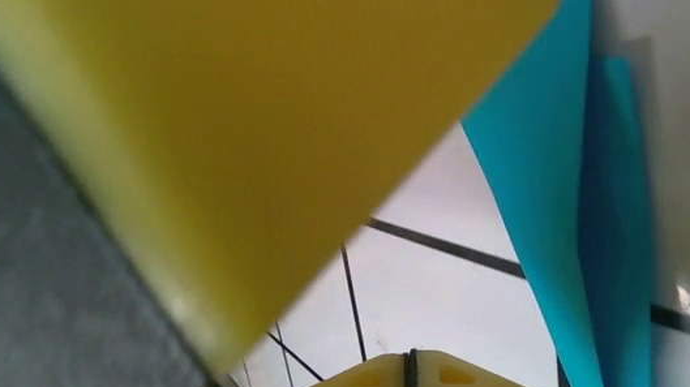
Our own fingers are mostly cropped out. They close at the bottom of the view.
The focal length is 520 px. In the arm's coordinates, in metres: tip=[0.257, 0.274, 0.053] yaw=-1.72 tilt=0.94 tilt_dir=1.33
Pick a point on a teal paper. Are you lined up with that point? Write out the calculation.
Teal paper: pixel (616, 213)
Going straight down, the gripper lands at: (554, 302)
Error right in the picture ~ 0.011 m
Error up in the picture ~ 0.025 m
Picture right, in the arm's axes = (cos(yaw), sin(yaw)) = (cos(-1.72), sin(-1.72)) = (-0.149, -0.989)
Picture up, in the arm's axes = (-sin(yaw), cos(yaw)) = (0.989, -0.149)
Move = error right * picture right + error up * picture up = 0.011 * (-0.149, -0.989) + 0.025 * (0.989, -0.149) = (0.023, -0.015) m
Goal = tip + move = (0.257, 0.274) + (0.023, -0.015) = (0.280, 0.259) m
Length of the move = sqrt(0.023**2 + (-0.015)**2) = 0.027 m
Lined up (within 0.02 m)? 0.027 >= 0.02, so no
